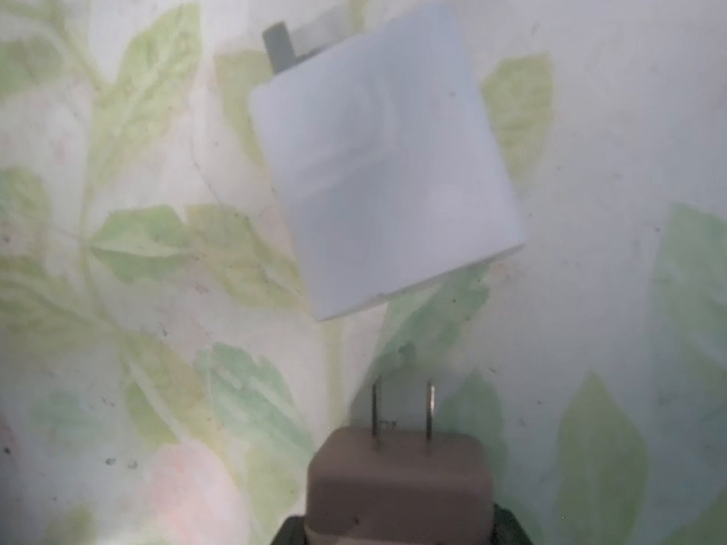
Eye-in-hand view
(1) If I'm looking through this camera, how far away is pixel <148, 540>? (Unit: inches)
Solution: Around 4.9 in
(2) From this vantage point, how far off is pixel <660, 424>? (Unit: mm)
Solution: Around 92 mm
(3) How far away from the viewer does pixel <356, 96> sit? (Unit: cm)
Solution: Around 8.5 cm
